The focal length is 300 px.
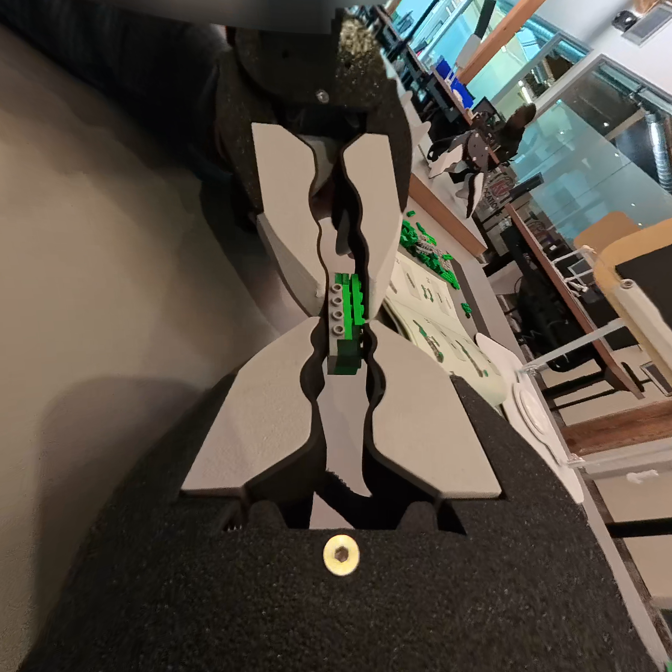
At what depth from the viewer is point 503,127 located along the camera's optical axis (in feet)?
10.295

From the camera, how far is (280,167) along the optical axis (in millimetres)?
139

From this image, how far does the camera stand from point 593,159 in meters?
3.828

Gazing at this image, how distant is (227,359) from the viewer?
0.153 meters

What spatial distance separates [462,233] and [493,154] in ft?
9.528

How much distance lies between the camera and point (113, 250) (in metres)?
0.142

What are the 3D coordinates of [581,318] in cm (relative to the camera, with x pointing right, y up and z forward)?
(118.5, 7.6, 142.1)

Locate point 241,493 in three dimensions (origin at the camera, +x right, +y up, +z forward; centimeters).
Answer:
(-1.9, -3.3, 6.2)

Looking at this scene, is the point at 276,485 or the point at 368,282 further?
the point at 368,282

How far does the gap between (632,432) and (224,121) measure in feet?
8.395

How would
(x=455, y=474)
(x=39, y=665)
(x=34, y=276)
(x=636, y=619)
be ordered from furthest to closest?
(x=636, y=619) → (x=34, y=276) → (x=455, y=474) → (x=39, y=665)

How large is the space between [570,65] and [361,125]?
272.18 inches

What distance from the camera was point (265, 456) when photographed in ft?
0.227

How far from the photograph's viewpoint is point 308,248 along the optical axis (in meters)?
0.139

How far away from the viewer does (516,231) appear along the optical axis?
6.230ft

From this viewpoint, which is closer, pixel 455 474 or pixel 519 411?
pixel 455 474

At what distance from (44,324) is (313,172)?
0.401 feet

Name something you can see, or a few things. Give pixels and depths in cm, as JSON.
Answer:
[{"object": "assembly", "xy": [345, 320], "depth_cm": 13.1}]
